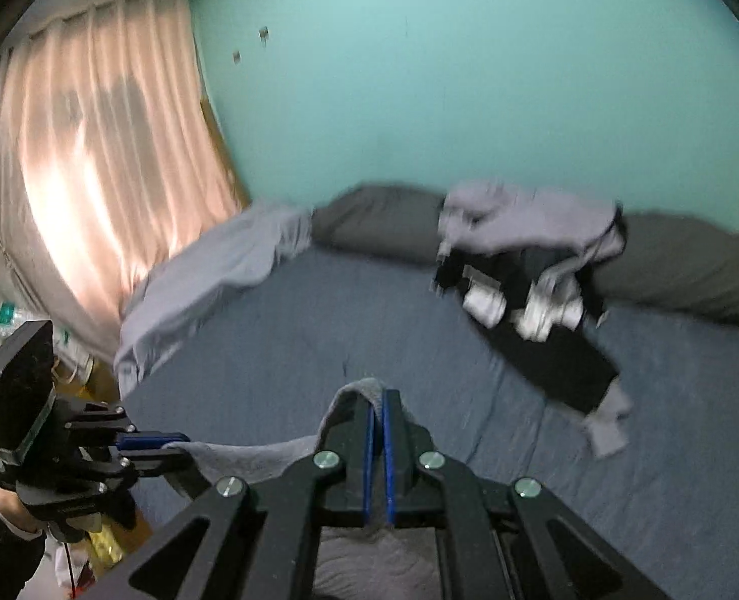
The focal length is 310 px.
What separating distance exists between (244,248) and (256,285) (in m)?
0.275

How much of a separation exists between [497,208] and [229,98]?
176.0 centimetres

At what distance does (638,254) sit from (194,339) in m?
1.464

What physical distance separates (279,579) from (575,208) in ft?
3.198

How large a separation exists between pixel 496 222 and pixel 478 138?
476 mm

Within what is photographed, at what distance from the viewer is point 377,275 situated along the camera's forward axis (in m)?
1.082

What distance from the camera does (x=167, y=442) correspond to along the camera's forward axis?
0.163m

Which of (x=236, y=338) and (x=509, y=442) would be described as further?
(x=236, y=338)

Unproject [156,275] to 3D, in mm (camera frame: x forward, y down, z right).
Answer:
(1359, -152, -1120)

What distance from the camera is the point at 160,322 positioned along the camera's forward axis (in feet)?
3.073

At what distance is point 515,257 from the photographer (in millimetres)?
706

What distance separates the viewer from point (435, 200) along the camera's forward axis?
1.081 metres

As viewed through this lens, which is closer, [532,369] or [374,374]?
[532,369]

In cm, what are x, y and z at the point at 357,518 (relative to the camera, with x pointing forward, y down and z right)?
(6.4, 5.5, -0.3)

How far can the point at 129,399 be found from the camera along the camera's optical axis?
76.6 cm

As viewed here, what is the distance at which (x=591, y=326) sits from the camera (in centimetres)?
65.2

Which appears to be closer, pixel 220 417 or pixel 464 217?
pixel 220 417

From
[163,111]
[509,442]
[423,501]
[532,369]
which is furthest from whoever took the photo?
[163,111]

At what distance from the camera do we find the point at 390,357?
74.4 cm

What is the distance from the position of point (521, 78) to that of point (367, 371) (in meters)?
1.090

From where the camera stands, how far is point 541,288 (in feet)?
2.106

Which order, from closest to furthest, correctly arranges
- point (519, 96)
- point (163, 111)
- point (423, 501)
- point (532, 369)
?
point (423, 501)
point (532, 369)
point (519, 96)
point (163, 111)

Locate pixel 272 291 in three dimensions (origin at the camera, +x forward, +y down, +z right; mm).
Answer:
(1160, -37, -373)
